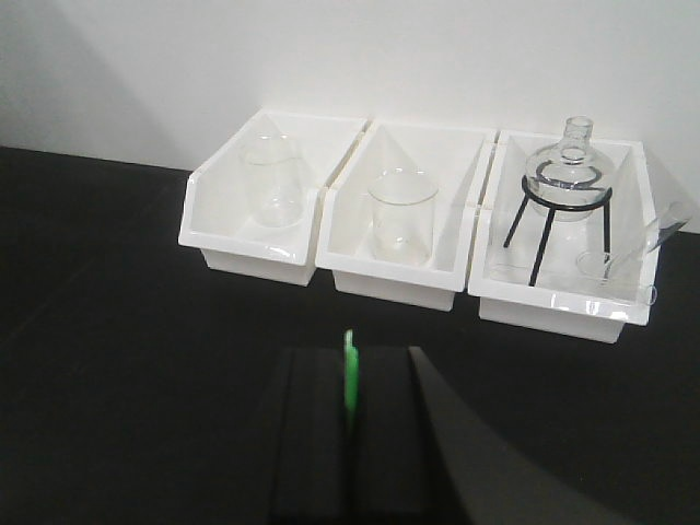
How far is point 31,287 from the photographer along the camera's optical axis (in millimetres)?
636

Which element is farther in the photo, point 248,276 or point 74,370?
point 248,276

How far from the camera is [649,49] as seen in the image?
1.804 feet

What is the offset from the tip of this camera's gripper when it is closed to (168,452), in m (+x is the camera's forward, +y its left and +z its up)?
(0.336, 0.151, -0.144)

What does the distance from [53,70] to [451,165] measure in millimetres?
601

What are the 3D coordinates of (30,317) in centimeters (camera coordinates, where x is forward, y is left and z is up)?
(59.6, 34.9, -7.9)

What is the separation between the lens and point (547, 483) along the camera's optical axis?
0.247ft

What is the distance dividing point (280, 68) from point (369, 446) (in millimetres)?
665

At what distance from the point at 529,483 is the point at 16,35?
36.86 inches

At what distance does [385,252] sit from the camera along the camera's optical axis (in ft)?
1.865

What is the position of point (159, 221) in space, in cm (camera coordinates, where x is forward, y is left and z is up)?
(73.1, 25.7, 3.2)

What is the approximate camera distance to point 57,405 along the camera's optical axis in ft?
1.644

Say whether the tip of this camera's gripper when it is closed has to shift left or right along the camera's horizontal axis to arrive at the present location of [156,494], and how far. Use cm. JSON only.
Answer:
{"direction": "left", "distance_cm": 15.1}

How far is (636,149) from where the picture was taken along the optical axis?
1.960 feet

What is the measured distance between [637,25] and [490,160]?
0.619ft

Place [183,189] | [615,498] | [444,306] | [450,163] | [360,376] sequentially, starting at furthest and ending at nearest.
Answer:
[183,189]
[450,163]
[444,306]
[615,498]
[360,376]

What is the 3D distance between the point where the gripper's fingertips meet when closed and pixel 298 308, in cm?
46.6

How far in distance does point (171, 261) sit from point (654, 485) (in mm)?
537

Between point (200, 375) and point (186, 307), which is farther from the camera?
point (186, 307)

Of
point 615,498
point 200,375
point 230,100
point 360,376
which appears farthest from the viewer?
point 230,100

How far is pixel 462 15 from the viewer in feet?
1.921

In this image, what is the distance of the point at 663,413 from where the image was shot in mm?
461

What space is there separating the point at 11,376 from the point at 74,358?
5.8cm

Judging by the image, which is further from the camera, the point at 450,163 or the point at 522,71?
the point at 450,163

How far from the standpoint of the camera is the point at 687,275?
594 millimetres

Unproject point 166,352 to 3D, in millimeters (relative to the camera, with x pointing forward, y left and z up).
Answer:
(544, 183, -108)

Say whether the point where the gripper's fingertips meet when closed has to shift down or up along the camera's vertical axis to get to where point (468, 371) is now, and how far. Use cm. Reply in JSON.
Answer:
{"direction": "down", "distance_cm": 8.8}
